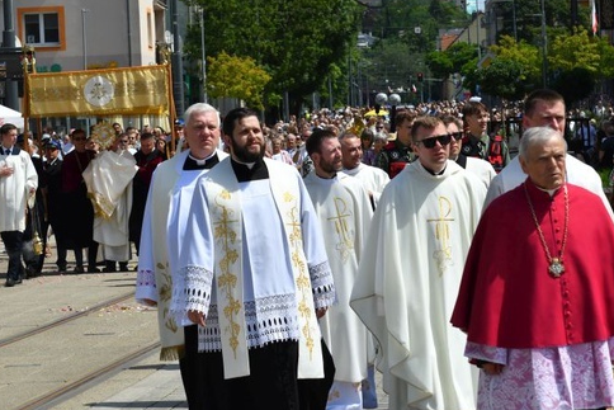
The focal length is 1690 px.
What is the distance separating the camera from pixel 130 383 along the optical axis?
12.4m

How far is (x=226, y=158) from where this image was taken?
8.71 meters

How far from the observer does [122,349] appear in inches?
576

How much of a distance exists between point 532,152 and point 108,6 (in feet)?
195

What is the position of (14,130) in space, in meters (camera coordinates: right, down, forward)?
(-3.80, -0.97, 22.01)

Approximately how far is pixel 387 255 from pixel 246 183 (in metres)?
0.82

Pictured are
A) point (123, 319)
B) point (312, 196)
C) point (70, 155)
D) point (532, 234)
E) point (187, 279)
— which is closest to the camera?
point (532, 234)

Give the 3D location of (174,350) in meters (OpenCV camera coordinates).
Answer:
(-0.72, 0.80, 9.25)

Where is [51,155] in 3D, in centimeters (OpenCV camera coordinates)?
(-381, -74, 2519)

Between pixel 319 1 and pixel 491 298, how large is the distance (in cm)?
6955

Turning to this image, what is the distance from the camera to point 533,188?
6.43 m

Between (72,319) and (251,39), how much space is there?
57.8 metres

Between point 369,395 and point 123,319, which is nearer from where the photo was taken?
point 369,395

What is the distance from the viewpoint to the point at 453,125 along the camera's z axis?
890cm

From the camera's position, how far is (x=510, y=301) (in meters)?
6.33

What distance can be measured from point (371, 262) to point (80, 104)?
57.7ft

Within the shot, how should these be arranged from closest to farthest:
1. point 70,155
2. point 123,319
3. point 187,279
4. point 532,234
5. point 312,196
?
point 532,234
point 187,279
point 312,196
point 123,319
point 70,155

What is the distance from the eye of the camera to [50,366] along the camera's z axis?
45.2 feet

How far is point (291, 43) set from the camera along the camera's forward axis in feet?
247

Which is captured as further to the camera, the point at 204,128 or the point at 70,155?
the point at 70,155

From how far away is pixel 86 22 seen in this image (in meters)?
64.8

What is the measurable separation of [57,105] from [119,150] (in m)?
3.04

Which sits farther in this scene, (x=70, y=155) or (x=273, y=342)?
(x=70, y=155)
